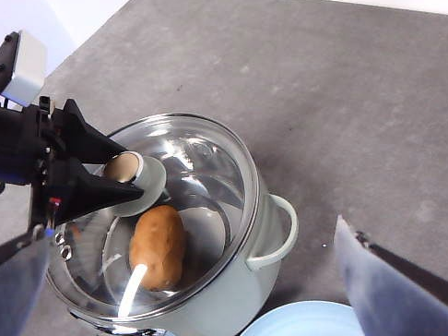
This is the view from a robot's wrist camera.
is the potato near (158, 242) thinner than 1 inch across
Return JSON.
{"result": false}
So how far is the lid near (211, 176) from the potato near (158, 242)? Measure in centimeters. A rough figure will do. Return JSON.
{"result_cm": 11}
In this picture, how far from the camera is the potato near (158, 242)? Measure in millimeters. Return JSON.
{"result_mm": 435}
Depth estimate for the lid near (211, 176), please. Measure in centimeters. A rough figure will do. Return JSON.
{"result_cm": 51}
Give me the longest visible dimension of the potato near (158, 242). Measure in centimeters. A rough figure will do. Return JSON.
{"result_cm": 9}
